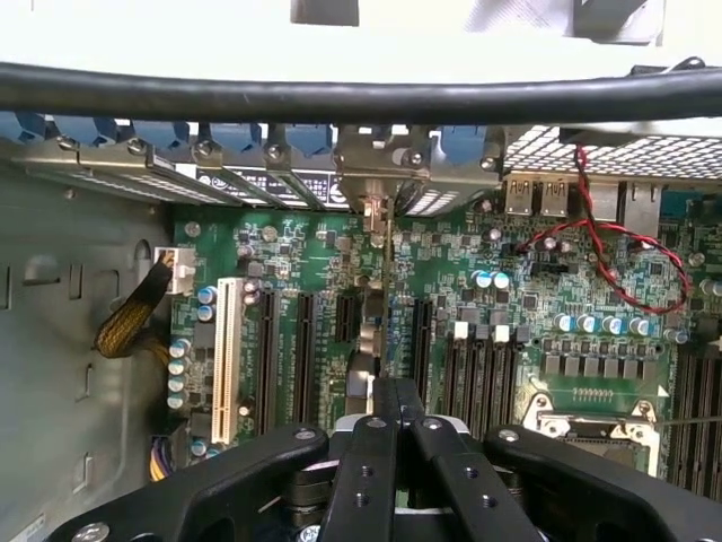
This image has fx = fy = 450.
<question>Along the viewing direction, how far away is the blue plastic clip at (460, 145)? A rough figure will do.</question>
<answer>~0.11 meters.</answer>
